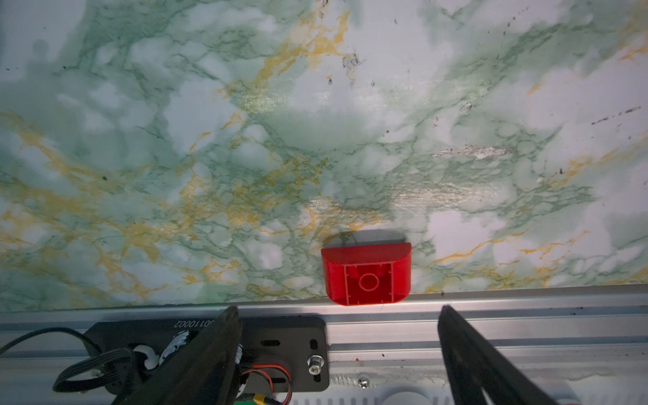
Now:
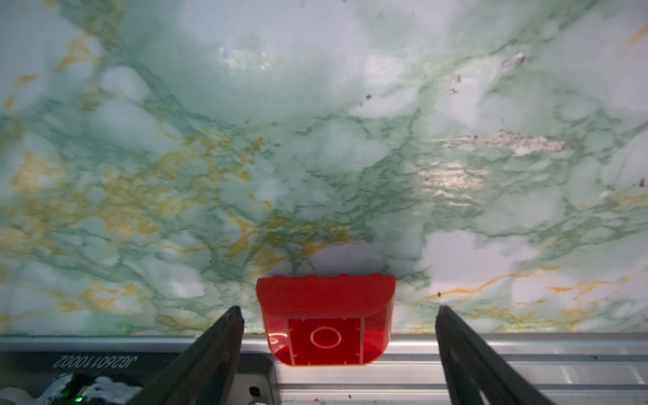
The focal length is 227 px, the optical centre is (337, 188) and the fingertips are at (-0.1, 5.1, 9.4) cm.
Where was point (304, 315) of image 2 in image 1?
[355, 263]
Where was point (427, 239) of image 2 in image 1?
[430, 217]
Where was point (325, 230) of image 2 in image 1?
[363, 214]
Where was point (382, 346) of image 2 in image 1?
[405, 291]
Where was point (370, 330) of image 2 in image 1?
[397, 275]
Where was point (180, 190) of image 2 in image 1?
[276, 192]
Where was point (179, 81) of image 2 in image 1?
[284, 130]
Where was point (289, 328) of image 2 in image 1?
[346, 274]
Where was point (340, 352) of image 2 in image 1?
[378, 294]
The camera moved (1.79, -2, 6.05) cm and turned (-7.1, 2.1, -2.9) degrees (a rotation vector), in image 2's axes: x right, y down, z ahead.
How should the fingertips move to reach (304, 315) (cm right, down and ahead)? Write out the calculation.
Match in image 1: (355, 263)
Lens distortion: small
Without the rotation = (355, 263) rotated by (7.1, -2.1, 2.9) degrees = (343, 233)
Parallax in y = 233 - 315 = -82 px
Pixels from centre = 233 - 188 = 45 px
Depth = (focal length · move down - pixels from centre · move ahead) / parallax = (227 · (-2) - 45 · 6.05) / (-82) = (-454 - 272.25) / (-82) = -726.25 / (-82) = 8.9 cm
Right of the camera ≈ -1.3 cm
Down from the camera ≈ 4.6 cm
From the fingertips = (right, down, depth) - fingertips = (-1.3, 4.6, 8.9) - (-0.1, 5.1, 9.4) = (-1.2, -0.5, -0.5) cm
Between the fingers? yes
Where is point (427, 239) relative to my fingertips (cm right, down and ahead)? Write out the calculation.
Match in image 1: (430, 217)
Lens distortion: small
Without the rotation = (430, 217) rotated by (7.1, -2.1, 2.9) degrees = (419, 193)
Parallax in y = 193 - 239 = -46 px
Pixels from centre = 193 - 188 = 5 px
Depth = (focal length · move down - pixels from centre · move ahead) / parallax = (227 · (-2) - 5 · 6.05) / (-46) = (-454 - 30.25) / (-46) = -484.25 / (-46) = 10.5 cm
Right of the camera ≈ 4.2 cm
Down from the camera ≈ 2.2 cm
From the fingertips = (right, down, depth) - fingertips = (4.2, 2.2, 10.5) - (-0.1, 5.1, 9.4) = (4.3, -2.9, 1.1) cm
Between the fingers? no
